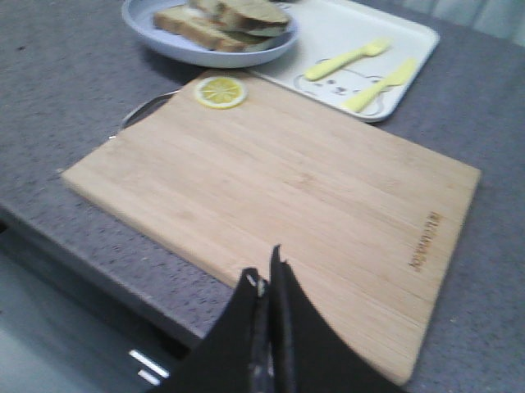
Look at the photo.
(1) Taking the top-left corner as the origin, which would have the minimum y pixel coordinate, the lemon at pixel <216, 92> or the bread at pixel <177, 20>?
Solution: the bread
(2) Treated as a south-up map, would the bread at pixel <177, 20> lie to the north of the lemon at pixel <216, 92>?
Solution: no
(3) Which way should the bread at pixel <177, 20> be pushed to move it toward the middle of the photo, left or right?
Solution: right
